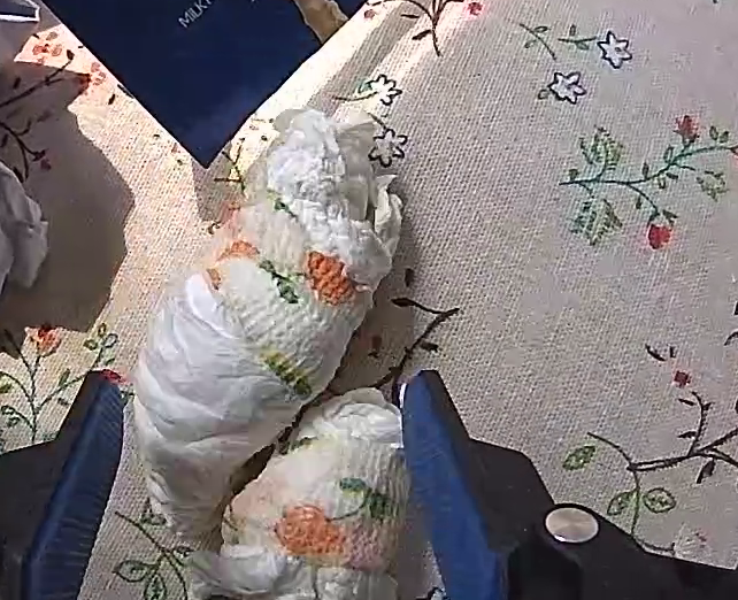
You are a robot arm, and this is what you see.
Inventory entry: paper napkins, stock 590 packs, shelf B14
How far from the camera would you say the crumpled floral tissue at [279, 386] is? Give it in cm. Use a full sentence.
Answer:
Relative to the camera, the crumpled floral tissue at [279, 386] sits at a depth of 12.8 cm.
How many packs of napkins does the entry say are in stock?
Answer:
The entry lists 590 packs in stock.
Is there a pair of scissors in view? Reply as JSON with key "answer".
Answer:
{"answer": "no"}
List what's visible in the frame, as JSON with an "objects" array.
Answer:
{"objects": ["crumpled white tissues with orange and green print", "floral cloth", "dark blue flat item with pale lettering", "black and blue gripper jaws"]}
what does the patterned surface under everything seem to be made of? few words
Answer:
woven fabric
